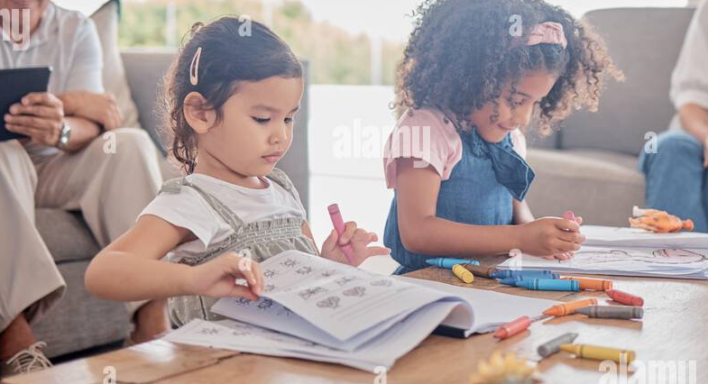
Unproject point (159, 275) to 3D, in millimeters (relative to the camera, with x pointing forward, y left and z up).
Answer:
(967, 189, -81)

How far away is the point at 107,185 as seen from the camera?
2.22 meters

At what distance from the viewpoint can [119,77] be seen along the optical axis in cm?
269

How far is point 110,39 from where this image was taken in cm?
270

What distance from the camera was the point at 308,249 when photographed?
4.32ft

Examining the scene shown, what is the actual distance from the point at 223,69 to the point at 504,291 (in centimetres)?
44

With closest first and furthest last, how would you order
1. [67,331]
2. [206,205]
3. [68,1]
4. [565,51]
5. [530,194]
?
[206,205]
[565,51]
[67,331]
[530,194]
[68,1]

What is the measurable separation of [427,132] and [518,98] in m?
0.15

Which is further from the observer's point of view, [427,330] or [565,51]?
[565,51]

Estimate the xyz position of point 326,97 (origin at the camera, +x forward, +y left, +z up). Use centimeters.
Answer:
(811, 23, 77)

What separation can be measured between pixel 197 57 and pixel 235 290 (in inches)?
15.8

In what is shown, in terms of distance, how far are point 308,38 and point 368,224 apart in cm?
369

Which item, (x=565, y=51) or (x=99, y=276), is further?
(x=565, y=51)

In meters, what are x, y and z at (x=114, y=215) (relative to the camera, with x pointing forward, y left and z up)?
(2.20, 0.53, -0.05)

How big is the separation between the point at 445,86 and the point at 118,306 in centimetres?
104

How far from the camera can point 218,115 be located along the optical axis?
1213mm

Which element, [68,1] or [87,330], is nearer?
[87,330]

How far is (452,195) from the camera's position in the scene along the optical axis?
162cm

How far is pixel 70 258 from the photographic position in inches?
86.6

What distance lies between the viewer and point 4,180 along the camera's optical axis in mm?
2078

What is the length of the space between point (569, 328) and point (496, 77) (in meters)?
0.62

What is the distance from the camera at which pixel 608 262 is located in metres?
1.34

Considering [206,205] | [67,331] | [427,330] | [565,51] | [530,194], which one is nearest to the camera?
[427,330]
